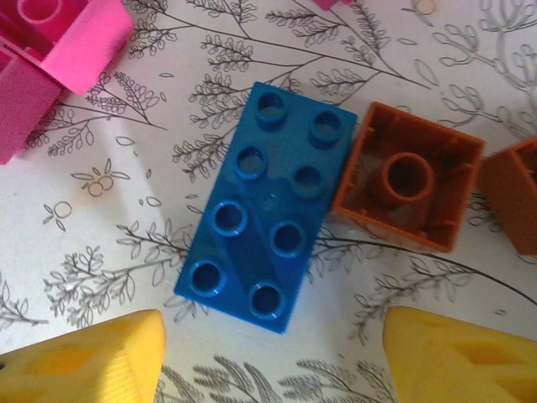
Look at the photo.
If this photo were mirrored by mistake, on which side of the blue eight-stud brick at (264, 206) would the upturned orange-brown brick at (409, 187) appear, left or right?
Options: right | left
left
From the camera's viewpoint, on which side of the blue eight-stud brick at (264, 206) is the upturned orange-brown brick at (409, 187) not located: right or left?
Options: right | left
left
